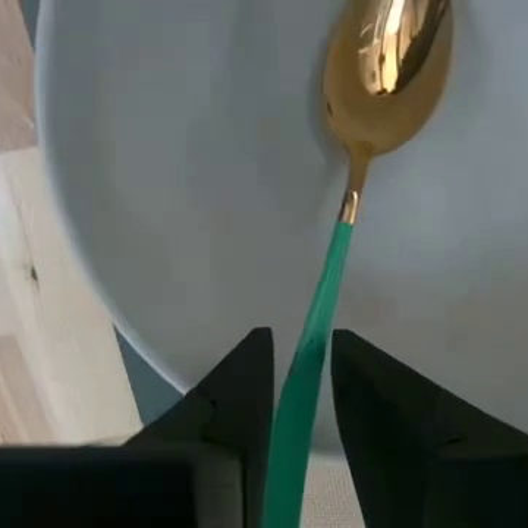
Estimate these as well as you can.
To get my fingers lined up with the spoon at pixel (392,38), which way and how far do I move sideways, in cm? right: 2.6 centimetres
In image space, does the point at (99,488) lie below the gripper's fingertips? yes
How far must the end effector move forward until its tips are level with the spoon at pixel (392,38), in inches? 1.8 inches
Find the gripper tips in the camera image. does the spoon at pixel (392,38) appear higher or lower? higher
